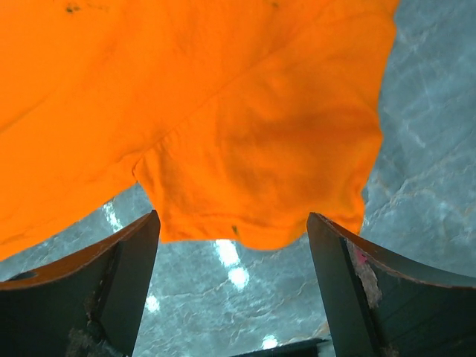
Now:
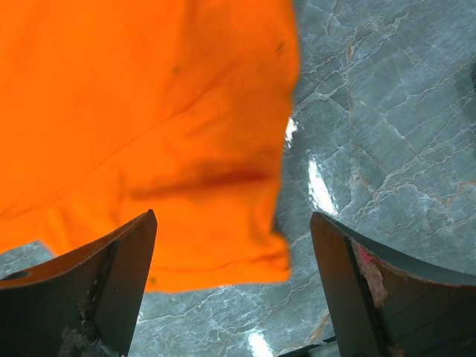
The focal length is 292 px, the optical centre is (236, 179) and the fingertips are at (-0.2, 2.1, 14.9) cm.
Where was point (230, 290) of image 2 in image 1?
[247, 275]
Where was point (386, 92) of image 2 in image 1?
[410, 101]
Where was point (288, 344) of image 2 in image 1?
[298, 334]
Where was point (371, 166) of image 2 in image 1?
[390, 170]
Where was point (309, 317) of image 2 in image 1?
[319, 310]
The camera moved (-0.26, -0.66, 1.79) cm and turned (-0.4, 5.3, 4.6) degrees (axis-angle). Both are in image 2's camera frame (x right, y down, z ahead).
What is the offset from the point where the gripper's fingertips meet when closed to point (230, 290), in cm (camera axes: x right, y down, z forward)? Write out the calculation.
In image 1: (247, 275)
Lens distortion: small
Corrected for the turn = (247, 275) rotated by (0.4, -5.3, -4.6) degrees = (228, 273)
Disparity in y = 273 - 290 = -17 px
Pixels from centre = 273 - 179 = 94 px
Depth = (focal length × move down - pixels from centre × move ahead) / disparity = (292 × (-0.66) - 94 × 1.79) / (-17) = (-192.72 - 168.26) / (-17) = -360.98 / (-17) = 21.2 cm
Right of the camera = (x - centre x) × depth / focal length = (230 - 236) × 21.2 / 292 = -0.4 cm
Down from the camera = (y - centre y) × depth / focal length = (290 - 179) × 21.2 / 292 = 8.1 cm
Offset = (right, down, depth) - fingertips = (-0.4, 8.1, 21.2) - (-0.2, 2.1, 14.9) = (-0.2, 6.0, 6.3) cm
If I closed now, would that point be between the fingertips? no
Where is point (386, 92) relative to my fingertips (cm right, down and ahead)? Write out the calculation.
In image 1: (410, 101)
Lens distortion: small
Corrected for the turn = (410, 101) rotated by (0.4, -5.3, -4.6) degrees = (369, 91)
Disparity in x = 369 - 386 = -17 px
Pixels from centre = 369 - 236 = 133 px
Depth = (focal length × move right - pixels from centre × move ahead) / disparity = (292 × (-0.26) - 133 × 1.79) / (-17) = (-75.92 - 238.07) / (-17) = -313.99 / (-17) = 18.5 cm
Right of the camera = (x - centre x) × depth / focal length = (386 - 236) × 18.5 / 292 = 9.5 cm
Down from the camera = (y - centre y) × depth / focal length = (92 - 179) × 18.5 / 292 = -5.5 cm
Offset = (right, down, depth) - fingertips = (9.5, -5.5, 18.5) - (-0.2, 2.1, 14.9) = (9.7, -7.6, 3.6) cm
If I closed now, would that point be between the fingertips? no
